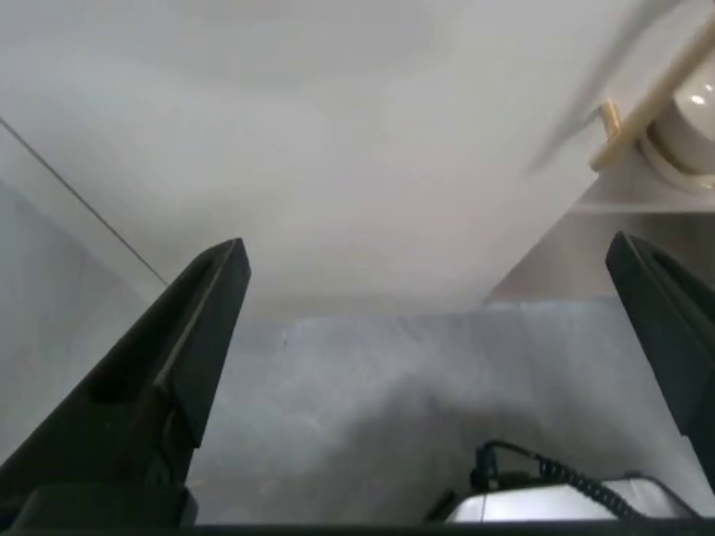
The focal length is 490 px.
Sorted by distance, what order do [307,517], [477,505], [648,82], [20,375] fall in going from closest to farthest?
[648,82] < [20,375] < [477,505] < [307,517]

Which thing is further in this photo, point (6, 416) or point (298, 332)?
point (298, 332)

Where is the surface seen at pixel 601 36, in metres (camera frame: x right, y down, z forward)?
(0.117, -0.111, 0.224)

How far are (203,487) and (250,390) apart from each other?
0.15m

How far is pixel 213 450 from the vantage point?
74.5cm

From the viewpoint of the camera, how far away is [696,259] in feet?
2.44

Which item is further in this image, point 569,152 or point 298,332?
point 298,332

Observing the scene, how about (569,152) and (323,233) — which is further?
(323,233)

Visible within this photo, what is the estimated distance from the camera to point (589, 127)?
0.30 m

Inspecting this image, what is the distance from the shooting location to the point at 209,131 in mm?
289

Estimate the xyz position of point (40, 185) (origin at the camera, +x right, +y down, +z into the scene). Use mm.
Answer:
(-210, -55, 338)

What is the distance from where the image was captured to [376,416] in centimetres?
77.2

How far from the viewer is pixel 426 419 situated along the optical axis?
0.78 metres

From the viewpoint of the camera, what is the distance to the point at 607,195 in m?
0.46

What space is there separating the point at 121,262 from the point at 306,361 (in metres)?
0.38

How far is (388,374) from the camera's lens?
2.609 ft

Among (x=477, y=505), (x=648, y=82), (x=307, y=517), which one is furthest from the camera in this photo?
(x=307, y=517)

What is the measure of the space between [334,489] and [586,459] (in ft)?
1.35

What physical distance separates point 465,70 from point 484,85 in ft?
0.06

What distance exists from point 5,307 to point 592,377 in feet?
2.66

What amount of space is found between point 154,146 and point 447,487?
660mm

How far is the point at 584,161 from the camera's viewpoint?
0.34 meters

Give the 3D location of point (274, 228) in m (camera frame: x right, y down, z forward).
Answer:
(-0.068, -0.033, 0.413)
